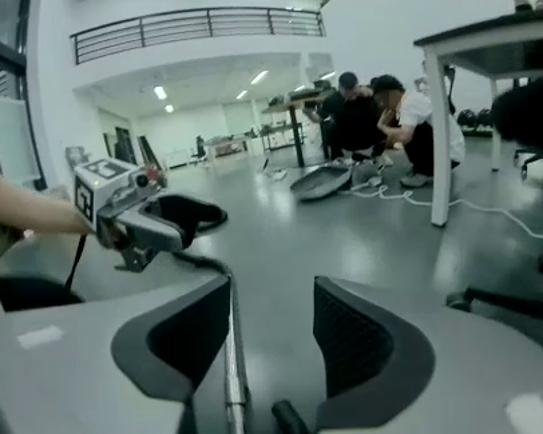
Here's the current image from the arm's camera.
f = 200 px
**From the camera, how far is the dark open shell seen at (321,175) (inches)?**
~57.2 inches.

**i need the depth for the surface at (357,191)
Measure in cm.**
~124.3 centimetres.

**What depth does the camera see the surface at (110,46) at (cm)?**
~256.9 centimetres.

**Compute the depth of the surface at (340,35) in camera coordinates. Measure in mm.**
~3502 millimetres.

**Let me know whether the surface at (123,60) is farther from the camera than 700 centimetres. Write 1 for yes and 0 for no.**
0

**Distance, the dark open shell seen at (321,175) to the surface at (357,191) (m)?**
~0.317 metres.

